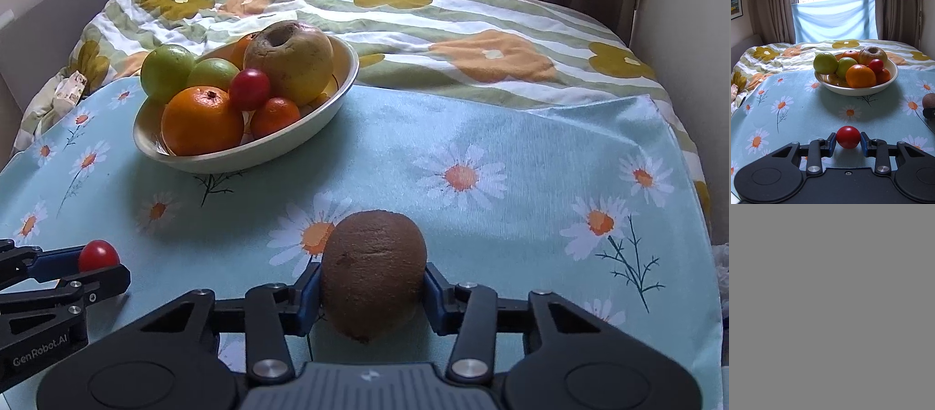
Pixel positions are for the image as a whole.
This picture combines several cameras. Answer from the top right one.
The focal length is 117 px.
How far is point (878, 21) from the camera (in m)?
1.08
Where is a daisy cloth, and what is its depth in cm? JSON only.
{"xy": [803, 113], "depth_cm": 21.8}
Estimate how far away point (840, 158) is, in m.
0.15
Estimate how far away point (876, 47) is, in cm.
25.3
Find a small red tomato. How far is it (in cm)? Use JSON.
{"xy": [848, 136], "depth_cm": 13.7}
